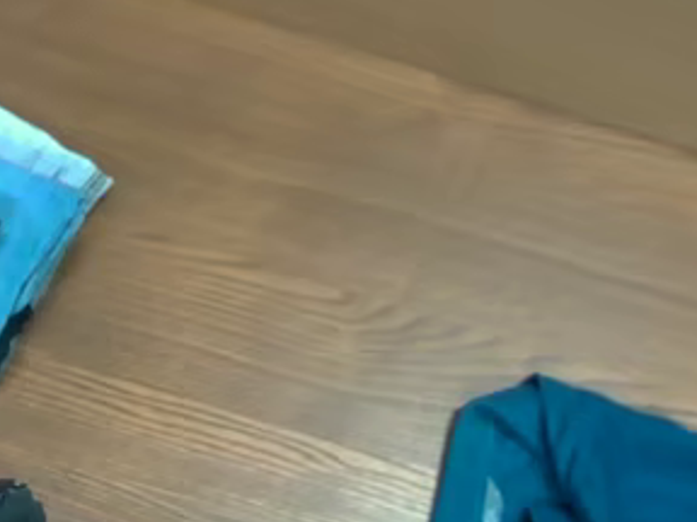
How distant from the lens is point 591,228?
70.1cm

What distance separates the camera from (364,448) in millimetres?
591

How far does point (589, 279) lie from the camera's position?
677mm

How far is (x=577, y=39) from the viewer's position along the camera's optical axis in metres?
0.679

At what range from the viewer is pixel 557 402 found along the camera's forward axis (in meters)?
0.615

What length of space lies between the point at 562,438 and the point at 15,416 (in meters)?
0.401

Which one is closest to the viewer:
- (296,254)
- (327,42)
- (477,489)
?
(477,489)

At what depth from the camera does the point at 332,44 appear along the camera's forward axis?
771mm

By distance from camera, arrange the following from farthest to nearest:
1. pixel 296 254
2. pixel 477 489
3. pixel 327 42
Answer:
1. pixel 327 42
2. pixel 296 254
3. pixel 477 489

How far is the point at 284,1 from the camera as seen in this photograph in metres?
0.746

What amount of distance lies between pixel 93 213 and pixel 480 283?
325mm

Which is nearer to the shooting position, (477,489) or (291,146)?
(477,489)

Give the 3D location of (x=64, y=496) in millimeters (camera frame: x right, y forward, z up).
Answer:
(-193, 558, -161)

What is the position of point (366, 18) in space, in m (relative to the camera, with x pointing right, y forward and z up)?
(0.019, 0.733, 0.228)

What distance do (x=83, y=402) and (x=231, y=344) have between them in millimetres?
112

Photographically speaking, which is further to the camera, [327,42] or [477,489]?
[327,42]

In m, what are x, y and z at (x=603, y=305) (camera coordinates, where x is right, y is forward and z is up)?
(0.222, 0.665, -0.039)

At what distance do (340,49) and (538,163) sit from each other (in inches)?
8.77

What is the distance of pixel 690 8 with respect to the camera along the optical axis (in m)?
0.616

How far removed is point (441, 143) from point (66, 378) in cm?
37.6

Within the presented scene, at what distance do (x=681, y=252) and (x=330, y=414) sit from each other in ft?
1.166

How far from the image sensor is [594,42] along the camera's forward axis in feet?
2.219
